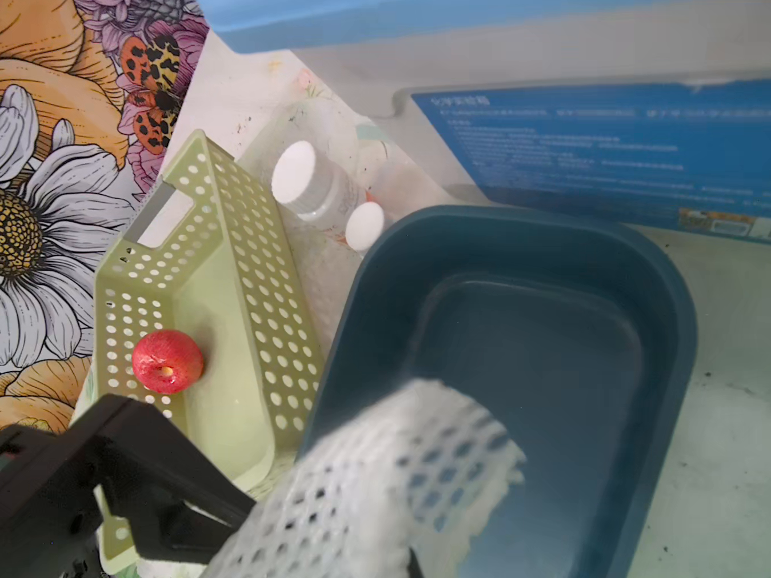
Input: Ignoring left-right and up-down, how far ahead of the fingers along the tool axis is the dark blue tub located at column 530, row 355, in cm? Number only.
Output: 14.1
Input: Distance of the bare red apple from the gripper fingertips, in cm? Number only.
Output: 34.9
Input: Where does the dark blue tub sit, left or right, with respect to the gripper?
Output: right
